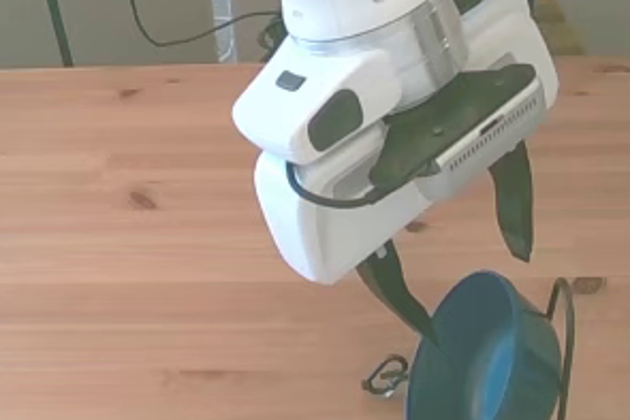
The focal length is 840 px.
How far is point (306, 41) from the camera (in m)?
0.422
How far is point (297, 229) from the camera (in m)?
0.430
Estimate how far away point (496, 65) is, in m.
0.484
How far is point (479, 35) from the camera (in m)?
0.469
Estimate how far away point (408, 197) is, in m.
0.469
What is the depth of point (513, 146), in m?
0.514
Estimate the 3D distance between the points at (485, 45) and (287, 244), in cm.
15.7
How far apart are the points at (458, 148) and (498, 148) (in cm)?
4.0
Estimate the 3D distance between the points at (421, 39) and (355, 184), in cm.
8.7
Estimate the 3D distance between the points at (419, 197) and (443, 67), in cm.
8.6
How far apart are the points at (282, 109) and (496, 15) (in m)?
0.143
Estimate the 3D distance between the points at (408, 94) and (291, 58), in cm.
6.6
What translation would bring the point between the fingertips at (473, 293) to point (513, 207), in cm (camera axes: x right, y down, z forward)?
2.3, -5.7, -1.6
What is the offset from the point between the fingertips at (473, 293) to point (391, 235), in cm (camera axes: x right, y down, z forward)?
-5.9, -4.6, -6.4
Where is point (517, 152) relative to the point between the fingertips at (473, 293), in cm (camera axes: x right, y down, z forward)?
2.3, -9.3, -2.6
